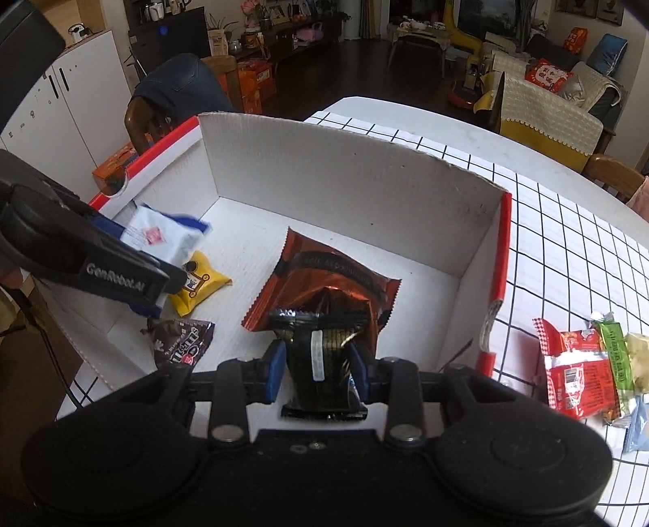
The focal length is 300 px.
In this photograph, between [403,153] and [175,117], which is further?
[175,117]

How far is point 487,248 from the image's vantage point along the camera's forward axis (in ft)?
0.596

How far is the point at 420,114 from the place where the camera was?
445mm

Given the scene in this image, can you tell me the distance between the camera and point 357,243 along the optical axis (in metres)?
0.282

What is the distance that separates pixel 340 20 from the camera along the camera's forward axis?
3044 mm

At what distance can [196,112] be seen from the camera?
2.073 ft

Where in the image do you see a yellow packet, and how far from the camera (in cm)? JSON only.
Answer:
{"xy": [201, 284], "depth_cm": 23.7}

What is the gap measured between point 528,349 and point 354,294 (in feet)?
0.599

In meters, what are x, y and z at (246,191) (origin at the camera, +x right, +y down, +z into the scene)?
(-0.074, -0.089, 0.302)

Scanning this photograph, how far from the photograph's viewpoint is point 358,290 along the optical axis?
0.578ft

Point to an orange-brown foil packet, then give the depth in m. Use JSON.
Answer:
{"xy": [325, 276], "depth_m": 0.180}

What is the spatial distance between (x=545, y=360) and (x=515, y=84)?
1.806 m

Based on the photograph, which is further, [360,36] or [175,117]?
[360,36]

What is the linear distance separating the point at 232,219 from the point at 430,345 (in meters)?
0.228

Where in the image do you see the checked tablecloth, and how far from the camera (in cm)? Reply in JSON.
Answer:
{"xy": [568, 251], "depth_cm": 27.6}

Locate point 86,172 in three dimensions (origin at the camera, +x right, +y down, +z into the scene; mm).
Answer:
(-1327, -601, 1288)

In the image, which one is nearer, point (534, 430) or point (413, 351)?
point (534, 430)

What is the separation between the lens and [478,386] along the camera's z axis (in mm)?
77

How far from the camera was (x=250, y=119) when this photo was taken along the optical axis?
231 mm

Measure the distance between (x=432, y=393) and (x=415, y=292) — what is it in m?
0.172
